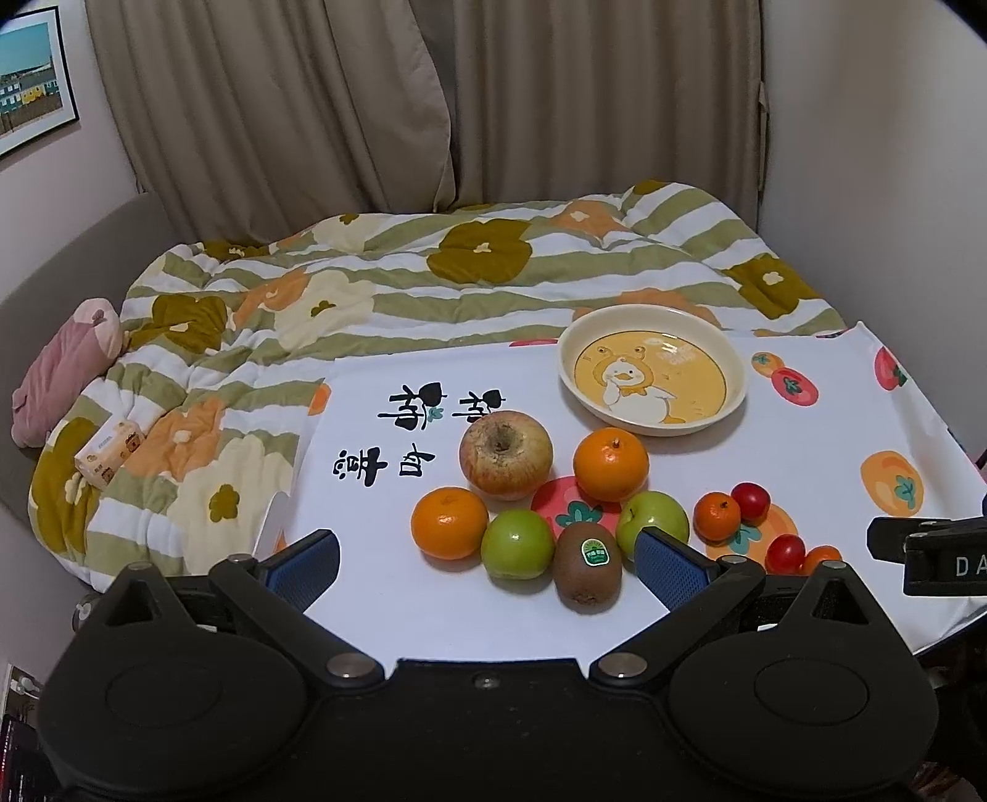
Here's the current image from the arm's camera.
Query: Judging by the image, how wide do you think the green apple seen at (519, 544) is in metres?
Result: Looks like 0.051 metres.
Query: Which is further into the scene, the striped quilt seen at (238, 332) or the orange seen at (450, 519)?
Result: The striped quilt, it's more distant.
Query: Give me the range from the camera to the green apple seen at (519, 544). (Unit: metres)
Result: It's about 0.305 metres away.
